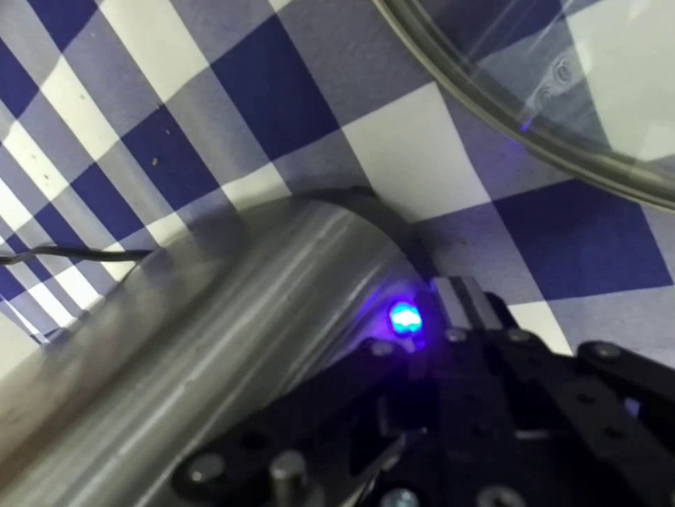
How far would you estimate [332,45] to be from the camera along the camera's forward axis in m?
0.175

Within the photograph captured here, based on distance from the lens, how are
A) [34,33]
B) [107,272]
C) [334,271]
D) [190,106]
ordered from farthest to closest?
[107,272]
[34,33]
[190,106]
[334,271]

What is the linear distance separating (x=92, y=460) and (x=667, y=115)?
0.168 metres

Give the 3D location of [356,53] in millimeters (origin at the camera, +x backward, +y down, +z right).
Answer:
(-173, -67, 6)

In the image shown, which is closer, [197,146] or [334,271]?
[334,271]

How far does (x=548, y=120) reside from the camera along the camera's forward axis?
149 mm

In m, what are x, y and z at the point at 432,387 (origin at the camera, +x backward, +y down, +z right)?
(-0.120, 0.032, 0.022)

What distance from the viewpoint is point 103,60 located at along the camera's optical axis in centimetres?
24.1

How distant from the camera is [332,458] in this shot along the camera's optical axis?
0.326 feet

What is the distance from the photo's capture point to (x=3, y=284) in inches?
20.08

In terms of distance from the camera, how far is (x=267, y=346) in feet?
0.488

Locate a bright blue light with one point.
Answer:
(406, 319)

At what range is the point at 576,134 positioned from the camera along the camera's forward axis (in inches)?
5.78

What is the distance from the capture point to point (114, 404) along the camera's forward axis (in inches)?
5.37

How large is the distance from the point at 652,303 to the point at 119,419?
164mm

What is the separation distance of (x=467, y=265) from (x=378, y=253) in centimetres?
4.2

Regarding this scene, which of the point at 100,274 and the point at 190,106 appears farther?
the point at 100,274

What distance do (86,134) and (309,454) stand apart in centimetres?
25.3
